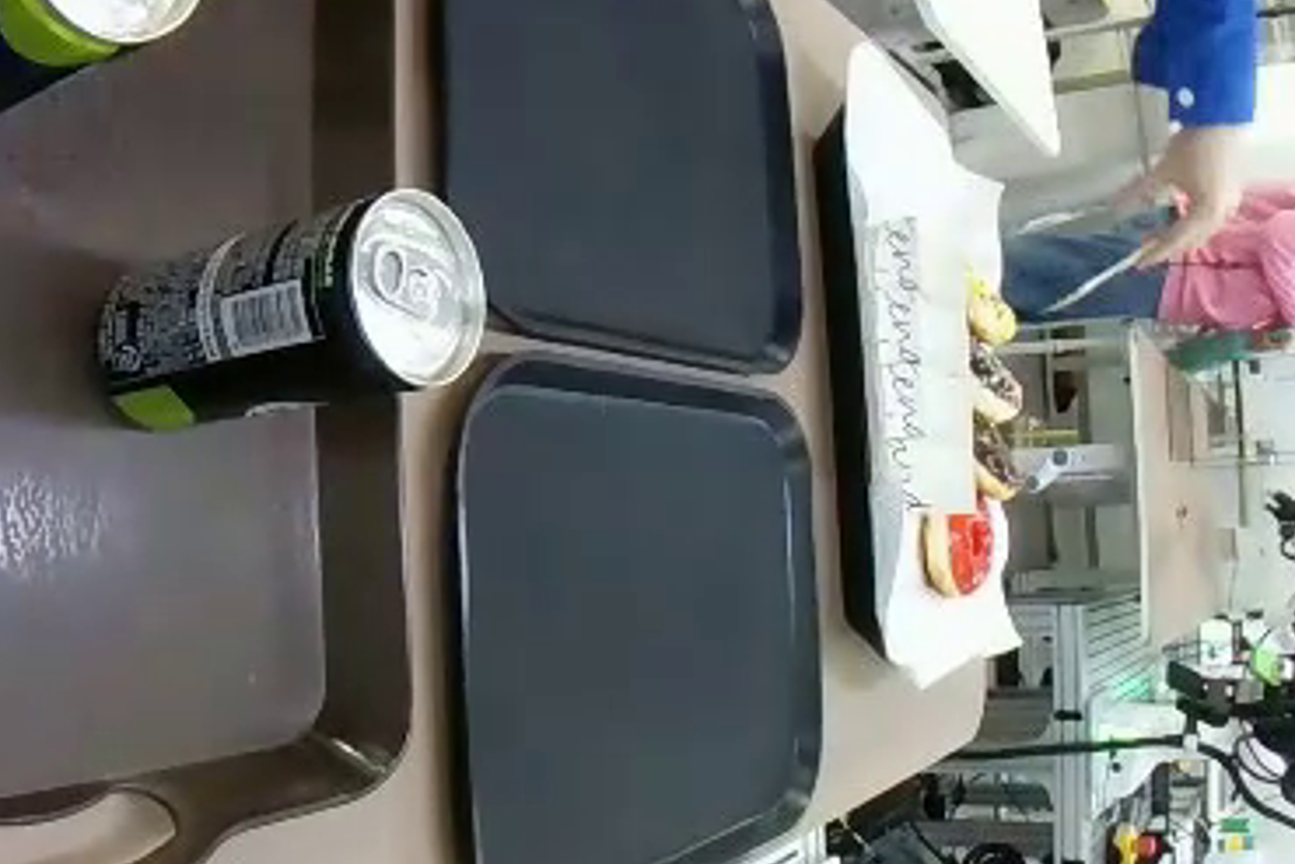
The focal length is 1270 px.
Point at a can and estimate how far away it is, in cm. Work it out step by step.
Pixel: (288, 313)
Edge pixels: (276, 224), (302, 400)
Span in the image = √((302 − 276)² + (400 − 224)²) = 178 px
Actual span ≈ 4.7 cm
Distance from the camera = focal length × actual span / span in the image = 1270 × 4.7 / 178 = 33.5 cm
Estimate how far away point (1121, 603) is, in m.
2.728
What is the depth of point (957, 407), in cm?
89.9
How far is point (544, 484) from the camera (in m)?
0.559
